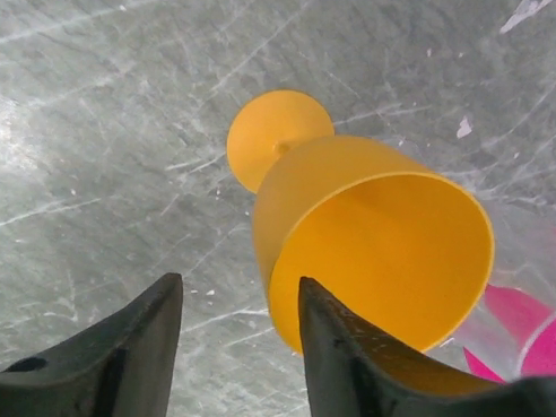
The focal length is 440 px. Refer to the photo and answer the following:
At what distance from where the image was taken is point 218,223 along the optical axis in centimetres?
31.5

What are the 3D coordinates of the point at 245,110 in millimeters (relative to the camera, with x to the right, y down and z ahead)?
(-21, -63, 287)

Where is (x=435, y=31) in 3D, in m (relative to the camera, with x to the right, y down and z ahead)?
(0.100, -0.113, 0.294)

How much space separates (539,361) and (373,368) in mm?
194

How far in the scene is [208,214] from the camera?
1.019 feet

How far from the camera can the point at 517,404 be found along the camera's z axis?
0.036 m

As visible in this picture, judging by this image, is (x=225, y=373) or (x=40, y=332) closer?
(x=40, y=332)

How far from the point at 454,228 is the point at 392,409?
0.121 m

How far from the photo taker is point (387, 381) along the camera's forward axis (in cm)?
6.6

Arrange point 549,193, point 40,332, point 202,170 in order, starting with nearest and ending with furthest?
point 202,170 → point 40,332 → point 549,193

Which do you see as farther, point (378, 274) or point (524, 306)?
point (378, 274)

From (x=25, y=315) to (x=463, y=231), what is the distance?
0.993 ft

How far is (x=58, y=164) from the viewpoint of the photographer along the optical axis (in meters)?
0.274

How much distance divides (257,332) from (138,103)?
0.204 metres

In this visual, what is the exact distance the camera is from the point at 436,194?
168 millimetres

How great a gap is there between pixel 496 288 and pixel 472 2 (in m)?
0.196

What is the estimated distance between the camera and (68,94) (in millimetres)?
259

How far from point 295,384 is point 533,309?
270 millimetres

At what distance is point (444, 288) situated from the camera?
178mm

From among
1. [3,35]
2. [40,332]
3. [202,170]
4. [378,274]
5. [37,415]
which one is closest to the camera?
[37,415]

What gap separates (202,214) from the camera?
0.310 meters

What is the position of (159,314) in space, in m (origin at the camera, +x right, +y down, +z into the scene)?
(-0.030, 0.027, 0.110)

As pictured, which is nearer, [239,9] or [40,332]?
[239,9]
